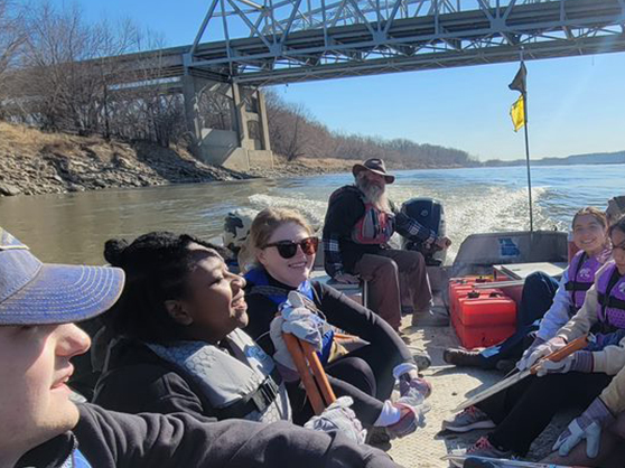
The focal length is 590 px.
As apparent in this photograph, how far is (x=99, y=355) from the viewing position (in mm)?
2228

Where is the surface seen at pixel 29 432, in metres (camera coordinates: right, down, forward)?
(-0.43, 0.33, 1.04)

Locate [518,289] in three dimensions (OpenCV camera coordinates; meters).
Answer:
(1.81, 0.48, 4.94)

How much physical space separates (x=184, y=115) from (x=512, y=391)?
4442 centimetres

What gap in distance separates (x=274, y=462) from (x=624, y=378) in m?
1.96

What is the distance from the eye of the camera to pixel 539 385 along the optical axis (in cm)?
287

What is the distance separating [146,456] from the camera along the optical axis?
1.32 meters

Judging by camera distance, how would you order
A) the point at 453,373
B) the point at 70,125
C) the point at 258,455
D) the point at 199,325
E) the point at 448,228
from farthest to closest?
the point at 70,125, the point at 448,228, the point at 453,373, the point at 199,325, the point at 258,455

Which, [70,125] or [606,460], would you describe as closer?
[606,460]

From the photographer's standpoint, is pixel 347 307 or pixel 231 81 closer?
pixel 347 307

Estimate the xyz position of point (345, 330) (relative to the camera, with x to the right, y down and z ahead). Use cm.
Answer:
(20, 56, 336)

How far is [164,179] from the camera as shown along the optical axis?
124 feet

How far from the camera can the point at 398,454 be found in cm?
299

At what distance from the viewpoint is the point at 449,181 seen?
118 ft

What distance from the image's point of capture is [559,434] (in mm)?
2969

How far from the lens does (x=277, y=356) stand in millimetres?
2823

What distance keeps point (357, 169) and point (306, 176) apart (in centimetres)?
5057

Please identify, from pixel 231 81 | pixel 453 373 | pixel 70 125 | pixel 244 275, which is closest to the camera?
pixel 244 275

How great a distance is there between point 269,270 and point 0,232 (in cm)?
193

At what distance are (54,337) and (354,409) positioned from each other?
178 centimetres

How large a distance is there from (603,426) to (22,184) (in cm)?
2771

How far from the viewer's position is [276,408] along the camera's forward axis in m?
2.18

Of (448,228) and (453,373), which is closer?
(453,373)
